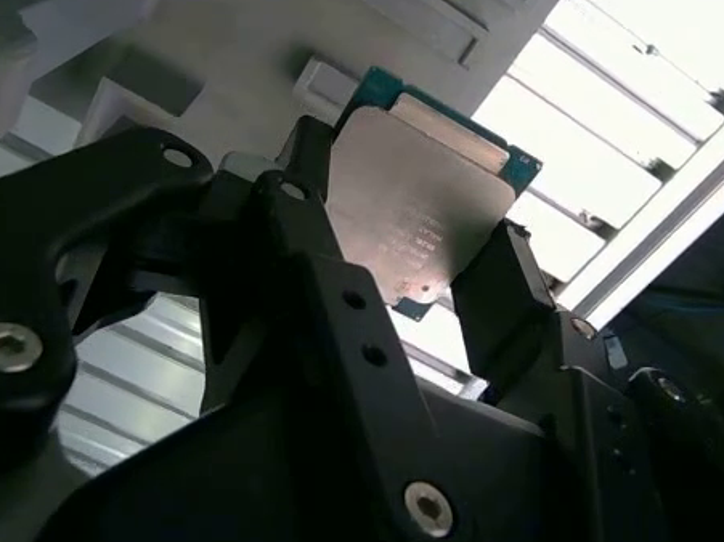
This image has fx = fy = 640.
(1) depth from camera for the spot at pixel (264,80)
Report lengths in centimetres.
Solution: 27.4
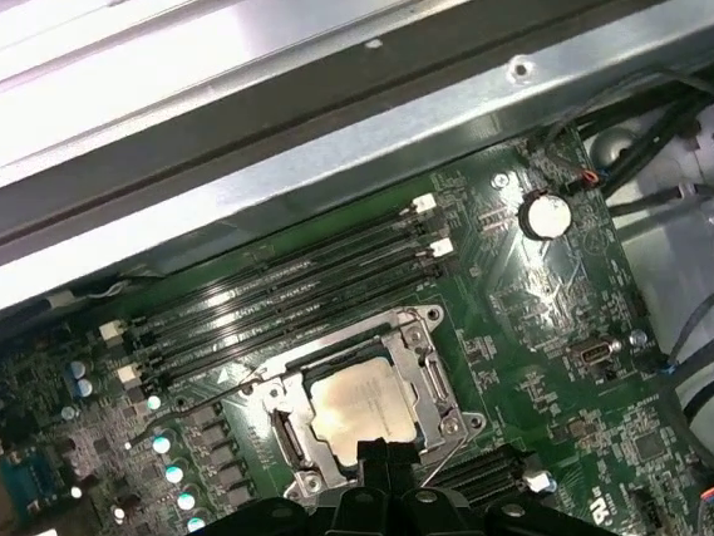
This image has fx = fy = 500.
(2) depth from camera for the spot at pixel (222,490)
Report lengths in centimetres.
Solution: 23.8
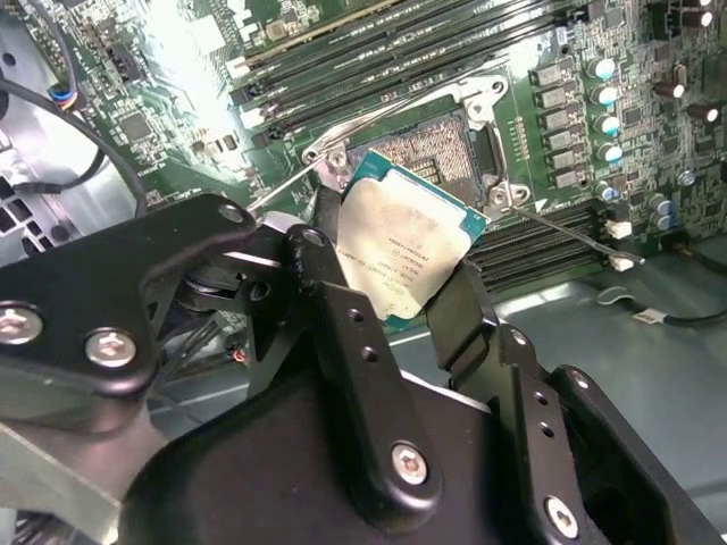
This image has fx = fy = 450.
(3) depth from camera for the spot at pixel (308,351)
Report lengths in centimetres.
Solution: 9.0
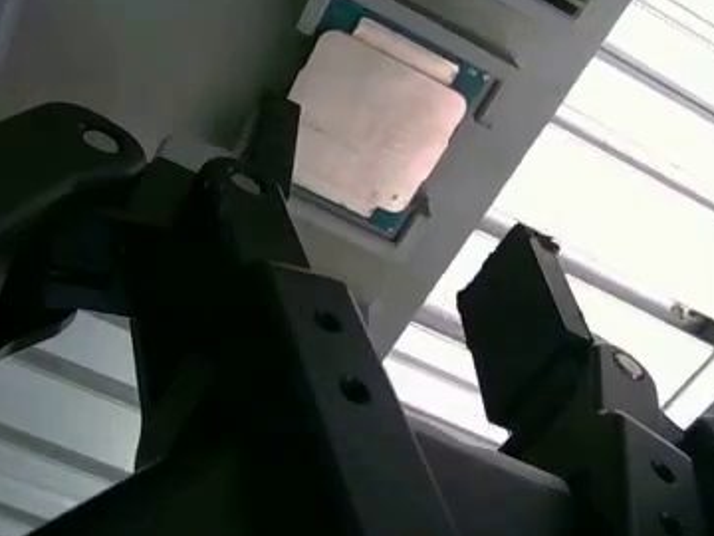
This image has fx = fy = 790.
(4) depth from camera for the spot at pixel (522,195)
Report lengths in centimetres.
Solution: 23.7
